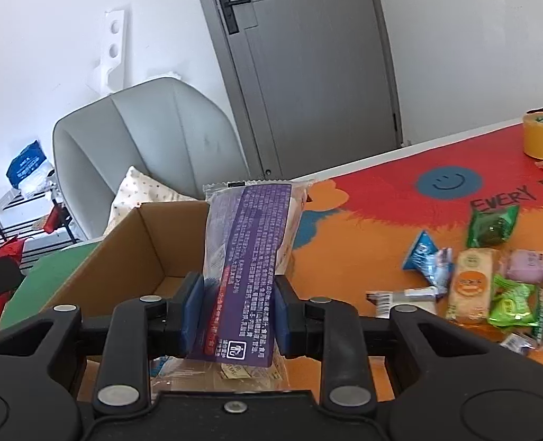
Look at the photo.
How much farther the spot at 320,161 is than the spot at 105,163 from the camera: 1.221 m.
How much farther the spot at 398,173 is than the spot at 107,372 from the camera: 0.482 m.
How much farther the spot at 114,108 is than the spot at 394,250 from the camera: 0.515 m.
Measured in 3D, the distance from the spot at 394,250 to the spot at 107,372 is 0.377 m.
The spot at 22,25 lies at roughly 1.508 m from the camera.
